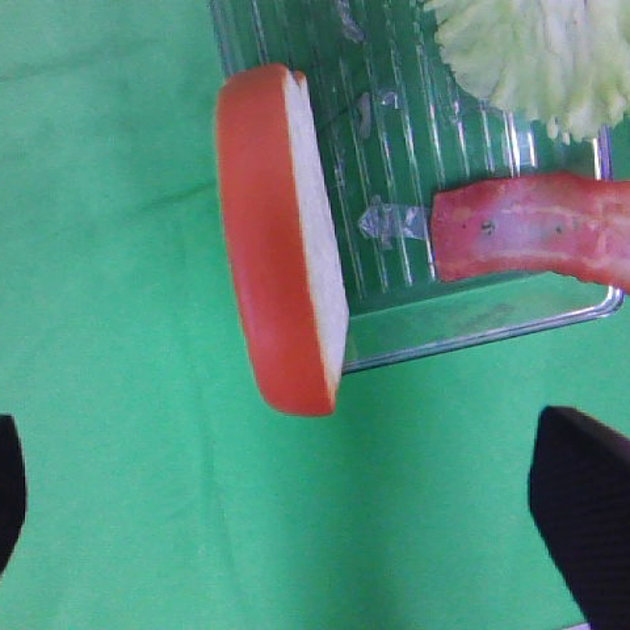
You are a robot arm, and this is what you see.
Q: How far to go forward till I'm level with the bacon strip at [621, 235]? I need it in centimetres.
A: about 12.6 centimetres
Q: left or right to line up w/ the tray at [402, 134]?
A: right
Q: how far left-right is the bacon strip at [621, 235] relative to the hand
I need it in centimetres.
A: right by 12.8 centimetres
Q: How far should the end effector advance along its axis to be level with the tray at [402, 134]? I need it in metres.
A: about 0.189 metres
